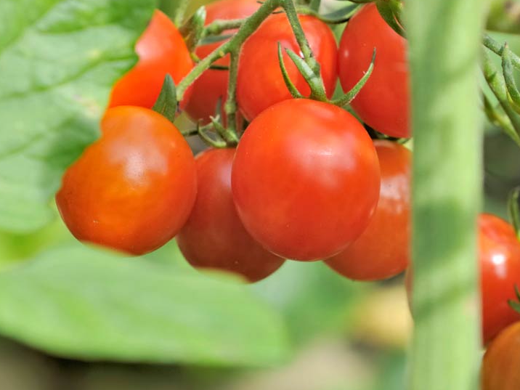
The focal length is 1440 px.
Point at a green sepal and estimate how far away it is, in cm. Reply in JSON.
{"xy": [357, 84], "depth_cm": 28.4}
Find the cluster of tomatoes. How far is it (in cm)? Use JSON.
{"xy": [270, 161], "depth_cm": 28.5}
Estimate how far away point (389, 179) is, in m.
0.321
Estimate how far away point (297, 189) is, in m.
0.286
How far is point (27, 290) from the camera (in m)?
0.220
